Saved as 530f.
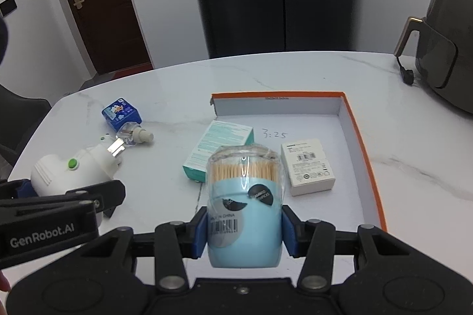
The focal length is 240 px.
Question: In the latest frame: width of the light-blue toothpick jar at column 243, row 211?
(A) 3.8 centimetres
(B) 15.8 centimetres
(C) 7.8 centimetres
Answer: (A) 3.8 centimetres

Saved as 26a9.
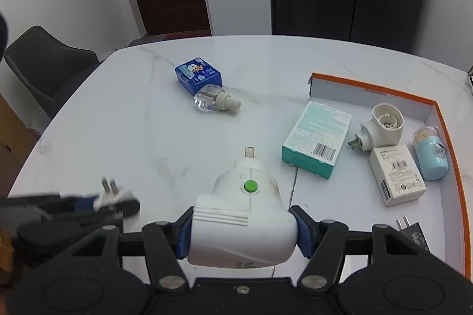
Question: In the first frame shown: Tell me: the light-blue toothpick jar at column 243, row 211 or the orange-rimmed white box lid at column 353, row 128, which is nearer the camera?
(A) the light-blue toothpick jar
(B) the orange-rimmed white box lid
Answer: (A) the light-blue toothpick jar

